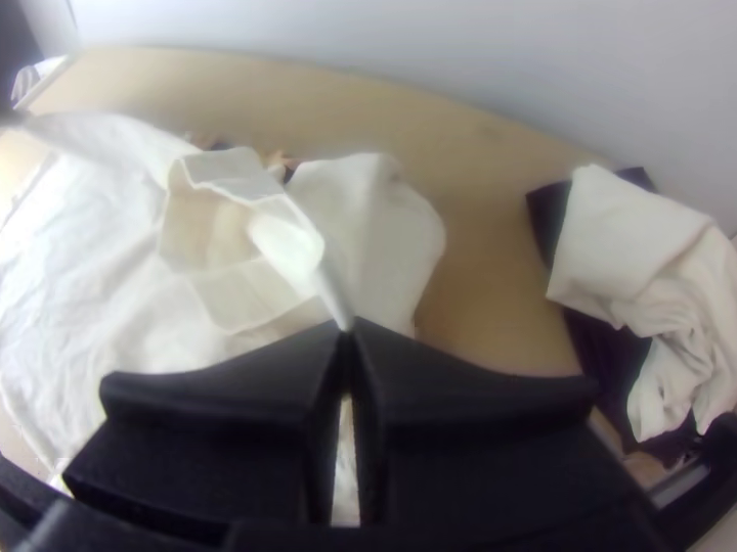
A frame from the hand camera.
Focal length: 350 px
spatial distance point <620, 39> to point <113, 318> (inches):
26.4
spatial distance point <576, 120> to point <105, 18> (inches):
44.8
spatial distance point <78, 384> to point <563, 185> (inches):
19.7
